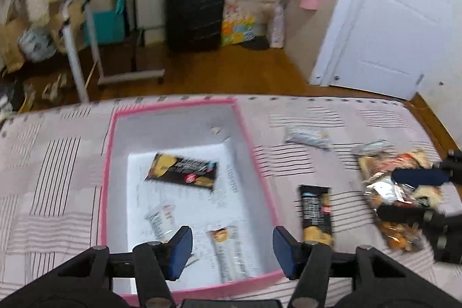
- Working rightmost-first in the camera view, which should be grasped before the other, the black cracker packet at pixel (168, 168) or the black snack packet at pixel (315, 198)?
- the black snack packet
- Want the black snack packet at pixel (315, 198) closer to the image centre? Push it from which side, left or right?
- right
